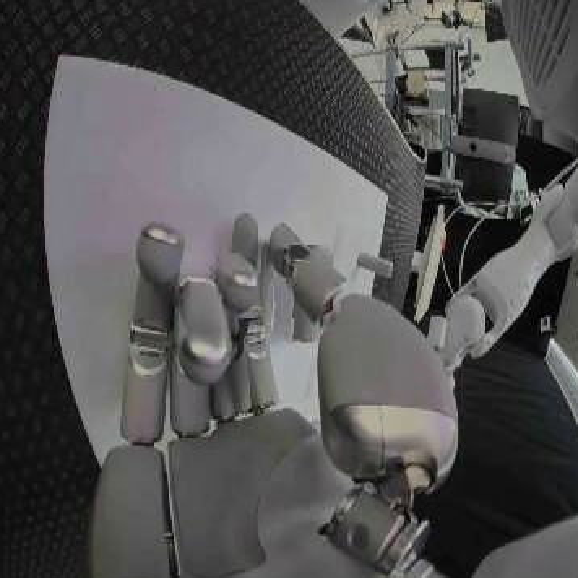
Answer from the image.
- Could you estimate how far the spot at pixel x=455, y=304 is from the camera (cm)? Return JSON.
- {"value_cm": 35.5}
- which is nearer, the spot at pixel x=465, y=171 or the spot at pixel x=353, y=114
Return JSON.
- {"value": "spot at pixel x=353, y=114"}
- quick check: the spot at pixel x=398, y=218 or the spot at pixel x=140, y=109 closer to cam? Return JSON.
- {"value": "spot at pixel x=140, y=109"}
